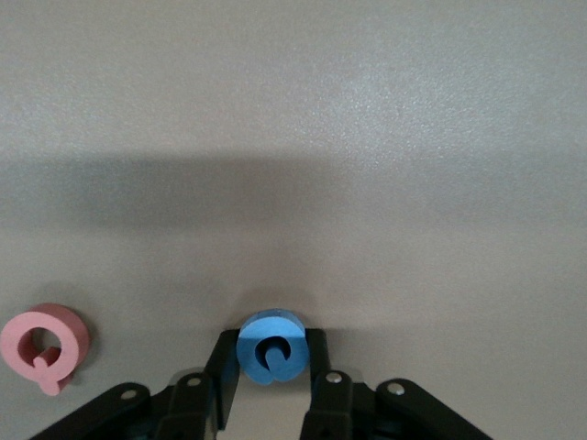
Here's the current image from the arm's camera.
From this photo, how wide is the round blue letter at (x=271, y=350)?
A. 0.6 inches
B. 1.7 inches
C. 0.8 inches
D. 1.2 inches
D

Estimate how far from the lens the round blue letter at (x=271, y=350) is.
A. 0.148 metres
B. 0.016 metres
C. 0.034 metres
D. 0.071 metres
A

